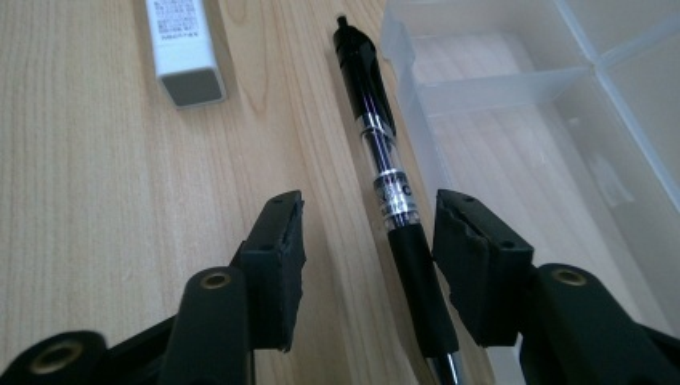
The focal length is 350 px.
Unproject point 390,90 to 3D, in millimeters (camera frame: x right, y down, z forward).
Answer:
(21, -41, 142)

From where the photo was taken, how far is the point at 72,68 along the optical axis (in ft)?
0.433

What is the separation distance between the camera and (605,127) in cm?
14.6

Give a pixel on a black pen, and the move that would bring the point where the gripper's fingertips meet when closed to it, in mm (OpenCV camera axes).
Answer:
(377,151), offset (4, -20, 1)

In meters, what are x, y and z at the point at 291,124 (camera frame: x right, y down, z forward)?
(-0.018, -0.026, 0.132)

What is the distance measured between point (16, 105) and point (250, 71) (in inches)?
3.28

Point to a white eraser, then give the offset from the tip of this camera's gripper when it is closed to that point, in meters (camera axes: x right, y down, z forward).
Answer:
[183, 48], offset (-0.061, -0.054, 0.003)

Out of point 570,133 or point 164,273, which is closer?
point 164,273

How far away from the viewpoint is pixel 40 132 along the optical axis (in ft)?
0.397

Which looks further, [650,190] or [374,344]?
[650,190]

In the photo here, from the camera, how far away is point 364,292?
11.1 centimetres

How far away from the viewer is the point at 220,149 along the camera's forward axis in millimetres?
125

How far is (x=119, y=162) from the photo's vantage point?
11.9 cm

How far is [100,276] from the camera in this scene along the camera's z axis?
10.5 cm

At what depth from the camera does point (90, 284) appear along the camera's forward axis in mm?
104

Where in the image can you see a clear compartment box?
(514,89)

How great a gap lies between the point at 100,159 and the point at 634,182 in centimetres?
20.0

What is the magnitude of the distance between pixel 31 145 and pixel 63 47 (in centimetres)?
4.4

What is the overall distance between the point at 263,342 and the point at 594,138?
15.0 cm

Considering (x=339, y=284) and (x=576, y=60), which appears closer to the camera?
(x=339, y=284)
